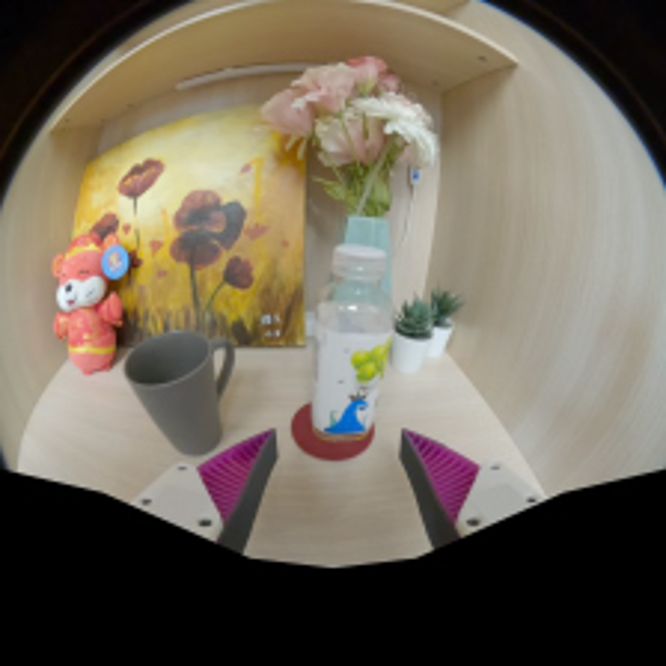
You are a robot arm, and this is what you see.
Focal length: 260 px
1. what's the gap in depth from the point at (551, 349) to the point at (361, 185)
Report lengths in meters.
0.077 meters
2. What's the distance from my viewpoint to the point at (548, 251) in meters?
0.192 meters
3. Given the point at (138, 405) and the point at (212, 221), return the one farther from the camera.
the point at (212, 221)
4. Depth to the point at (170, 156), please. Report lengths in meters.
0.279 meters
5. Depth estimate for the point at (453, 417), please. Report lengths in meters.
0.285 meters
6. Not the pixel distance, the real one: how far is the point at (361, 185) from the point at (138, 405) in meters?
0.395 meters
